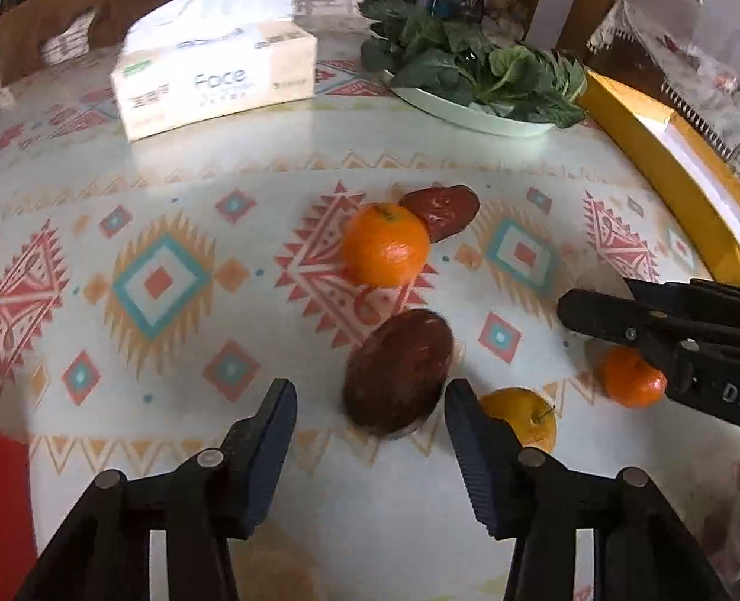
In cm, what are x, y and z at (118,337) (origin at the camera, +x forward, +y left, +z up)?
(12.9, 10.9, -1.7)

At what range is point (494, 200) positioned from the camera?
0.206m

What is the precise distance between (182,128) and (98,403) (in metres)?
0.189

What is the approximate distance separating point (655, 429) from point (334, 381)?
167mm

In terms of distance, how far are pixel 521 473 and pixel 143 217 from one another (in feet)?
0.653

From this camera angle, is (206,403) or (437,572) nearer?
(437,572)

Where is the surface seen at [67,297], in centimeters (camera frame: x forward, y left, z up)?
(13.3, 14.9, 0.0)

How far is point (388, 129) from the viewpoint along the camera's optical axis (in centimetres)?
23.2

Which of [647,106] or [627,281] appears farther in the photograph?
[647,106]

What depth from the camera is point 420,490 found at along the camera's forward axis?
11.7 cm

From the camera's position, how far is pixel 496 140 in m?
0.248

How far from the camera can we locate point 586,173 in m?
0.249

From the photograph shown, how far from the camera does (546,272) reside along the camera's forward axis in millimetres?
181

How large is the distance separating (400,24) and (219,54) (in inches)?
6.53

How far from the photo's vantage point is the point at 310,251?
0.166 meters

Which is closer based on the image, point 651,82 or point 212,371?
point 212,371

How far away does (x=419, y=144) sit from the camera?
227 millimetres

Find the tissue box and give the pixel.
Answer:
(219, 81)
